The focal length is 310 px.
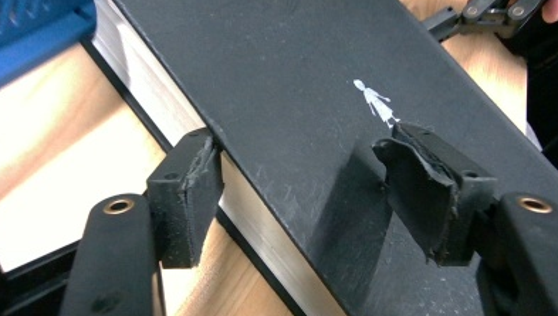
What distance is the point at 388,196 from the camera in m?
0.102

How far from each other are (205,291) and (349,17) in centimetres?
13.4

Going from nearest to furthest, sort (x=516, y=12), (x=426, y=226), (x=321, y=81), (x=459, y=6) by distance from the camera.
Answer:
(x=426, y=226) < (x=321, y=81) < (x=516, y=12) < (x=459, y=6)

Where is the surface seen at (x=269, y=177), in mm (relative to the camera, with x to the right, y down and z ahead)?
(-3, 6, 97)

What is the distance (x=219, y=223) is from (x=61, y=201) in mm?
55

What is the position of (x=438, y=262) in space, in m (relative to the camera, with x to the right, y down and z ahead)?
(0.040, 0.026, 0.076)

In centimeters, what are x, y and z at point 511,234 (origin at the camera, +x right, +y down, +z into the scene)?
(4.4, 1.5, 5.7)

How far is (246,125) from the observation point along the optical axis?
0.102 meters

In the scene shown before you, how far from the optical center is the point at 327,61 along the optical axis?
0.126 meters

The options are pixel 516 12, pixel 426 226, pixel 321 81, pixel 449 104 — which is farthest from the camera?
pixel 516 12

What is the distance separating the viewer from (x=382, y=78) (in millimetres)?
133

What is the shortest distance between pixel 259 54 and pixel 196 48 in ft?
0.074

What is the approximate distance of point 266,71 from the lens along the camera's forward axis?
11.3cm

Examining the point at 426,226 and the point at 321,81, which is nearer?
the point at 426,226

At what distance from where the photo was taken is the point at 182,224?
0.238 feet

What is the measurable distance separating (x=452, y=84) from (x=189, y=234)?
0.464 feet

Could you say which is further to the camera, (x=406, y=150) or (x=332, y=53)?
(x=332, y=53)

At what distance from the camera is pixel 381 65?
13.7 cm

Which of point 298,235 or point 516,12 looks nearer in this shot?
point 298,235

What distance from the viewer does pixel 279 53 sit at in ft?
0.390

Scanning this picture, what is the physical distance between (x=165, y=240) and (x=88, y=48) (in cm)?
10.7

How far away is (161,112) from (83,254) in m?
0.088

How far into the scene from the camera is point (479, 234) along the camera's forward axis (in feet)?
0.227
